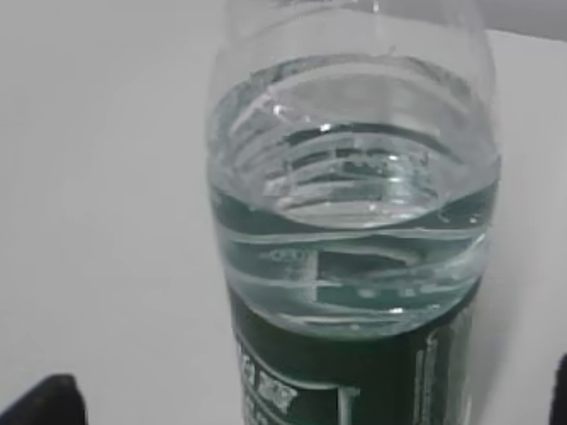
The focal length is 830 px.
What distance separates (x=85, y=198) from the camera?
0.32m

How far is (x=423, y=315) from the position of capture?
0.515 ft

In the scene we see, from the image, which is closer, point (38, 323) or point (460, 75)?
point (38, 323)

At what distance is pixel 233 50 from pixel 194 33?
0.088 feet

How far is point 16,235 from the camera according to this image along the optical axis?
306 mm

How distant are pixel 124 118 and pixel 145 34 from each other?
7.4 cm

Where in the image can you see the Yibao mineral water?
(350, 276)

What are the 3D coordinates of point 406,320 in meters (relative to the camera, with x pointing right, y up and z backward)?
(0.023, -0.020, -0.157)

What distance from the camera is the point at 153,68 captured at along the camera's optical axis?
15.51 inches

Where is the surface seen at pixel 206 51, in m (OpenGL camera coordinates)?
(-0.037, 0.077, -0.405)

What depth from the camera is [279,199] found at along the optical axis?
0.15 meters

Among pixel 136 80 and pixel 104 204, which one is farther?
pixel 136 80

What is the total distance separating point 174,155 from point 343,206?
202mm

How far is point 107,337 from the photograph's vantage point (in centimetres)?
26.6

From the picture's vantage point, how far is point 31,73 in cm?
39.4

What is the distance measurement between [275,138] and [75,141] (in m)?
0.22

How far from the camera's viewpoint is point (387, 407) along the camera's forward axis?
0.560ft

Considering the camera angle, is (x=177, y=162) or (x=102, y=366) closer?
(x=102, y=366)
